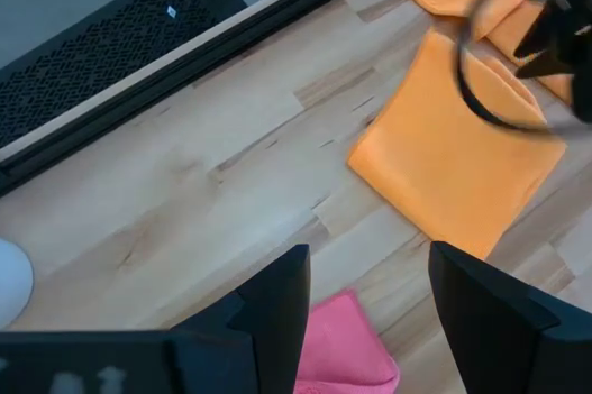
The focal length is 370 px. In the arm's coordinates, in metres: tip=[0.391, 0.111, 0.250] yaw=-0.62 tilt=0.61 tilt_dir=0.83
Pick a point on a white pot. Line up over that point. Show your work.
White pot: at (2, 280)
Where the gripper would land: (324, 282)
Gap right in the image: about -0.275 m
Gap up in the image: about 0.000 m
Image right, in the arm's axes = (cos(yaw), sin(yaw)) = (cos(-0.62), sin(-0.62)) = (0.814, -0.581)
Image up, in the arm's axes = (-sin(yaw), cos(yaw)) = (0.581, 0.814)
Move = gap right * image right + gap up * image up = -0.275 * (0.814, -0.581) + 0.000 * (0.581, 0.814) = (-0.224, 0.160) m
New position = tip + move = (0.391, 0.111) + (-0.224, 0.160) = (0.167, 0.271) m
Length of the move = sqrt((-0.224)^2 + 0.160^2) = 0.275 m
Lined up before moving (within 0.02 m)? 0.275 >= 0.02, so no
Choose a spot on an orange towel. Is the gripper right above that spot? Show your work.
Orange towel: at (455, 170)
Where the gripper would land: (324, 282)
Gap right in the image: about 0.132 m
Gap up in the image: about 0.111 m
Image right, in the arm's axes = (cos(yaw), sin(yaw)) = (cos(-0.62), sin(-0.62)) = (0.814, -0.581)
Image up, in the arm's axes = (-sin(yaw), cos(yaw)) = (0.581, 0.814)
Move = gap right * image right + gap up * image up = 0.132 * (0.814, -0.581) + 0.111 * (0.581, 0.814) = (0.172, 0.014) m
New position = tip + move = (0.391, 0.111) + (0.172, 0.014) = (0.563, 0.125) m
Length of the move = sqrt(0.172^2 + 0.014^2) = 0.173 m
Lined up (within 0.02 m)? 0.173 >= 0.02, so no
